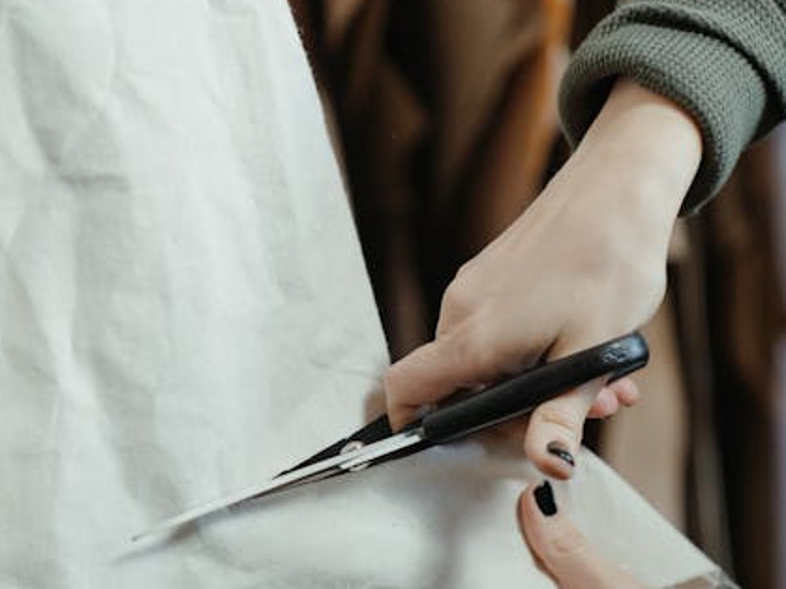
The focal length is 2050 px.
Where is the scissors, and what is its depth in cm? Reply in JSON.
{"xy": [436, 422], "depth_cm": 76.7}
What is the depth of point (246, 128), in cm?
77.1
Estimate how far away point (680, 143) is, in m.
0.776
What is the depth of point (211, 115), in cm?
76.2
